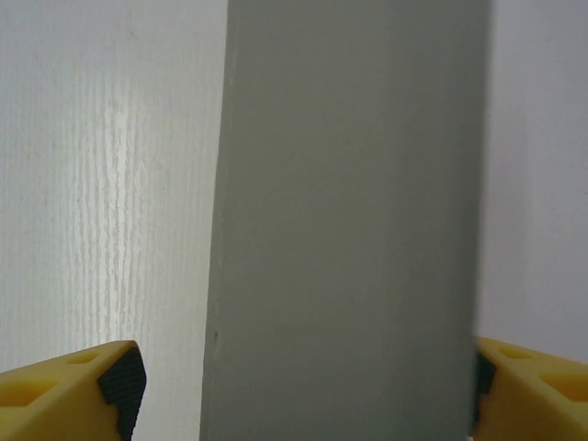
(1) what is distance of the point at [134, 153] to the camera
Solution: 0.156 meters
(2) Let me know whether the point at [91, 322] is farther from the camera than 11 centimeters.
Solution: Yep
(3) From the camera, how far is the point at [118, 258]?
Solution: 0.154 meters
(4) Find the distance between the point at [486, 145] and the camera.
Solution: 0.158 meters
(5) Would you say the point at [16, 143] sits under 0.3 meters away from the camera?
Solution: Yep
